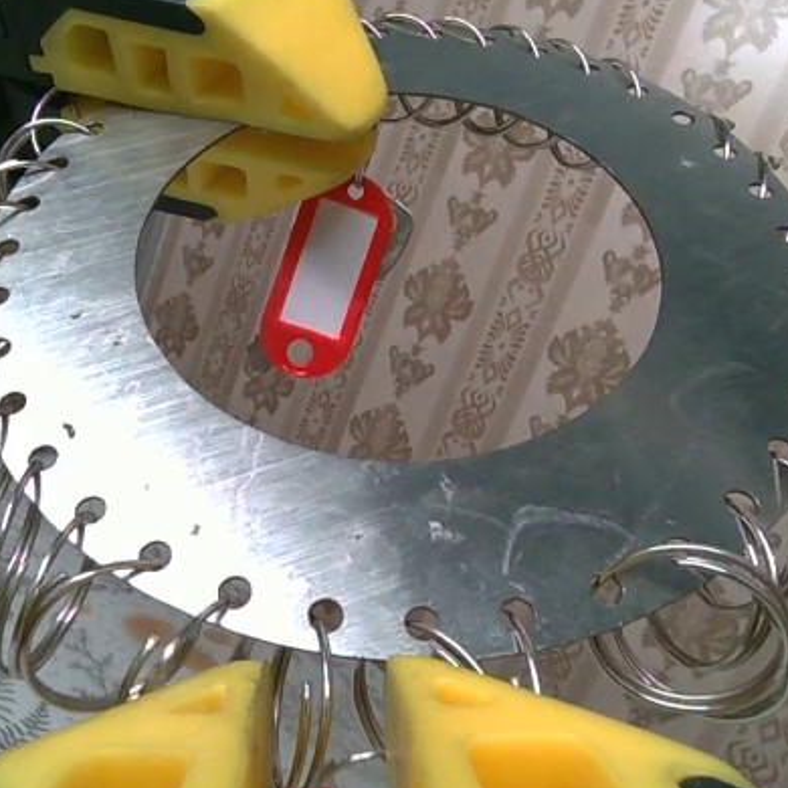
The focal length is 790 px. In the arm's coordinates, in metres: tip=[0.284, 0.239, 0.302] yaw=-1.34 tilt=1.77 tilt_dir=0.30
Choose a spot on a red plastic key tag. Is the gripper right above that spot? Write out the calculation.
Red plastic key tag: at (326, 281)
Going straight down, the gripper lands at: (331, 694)
Error right in the image ≈ -0.013 m
Error up in the image ≈ 0.093 m
Image right, in the arm's axes = (cos(yaw), sin(yaw)) = (cos(-1.34), sin(-1.34)) = (0.229, -0.973)
Image up, in the arm's axes = (-sin(yaw), cos(yaw)) = (0.973, 0.229)
Move = error right * image right + error up * image up = -0.013 * (0.229, -0.973) + 0.093 * (0.973, 0.229) = (0.088, 0.034) m
New position = tip + move = (0.284, 0.239) + (0.088, 0.034) = (0.372, 0.273) m
Length of the move = sqrt(0.088^2 + 0.034^2) = 0.094 m
Lined up (within 0.02 m)? 0.094 >= 0.02, so no
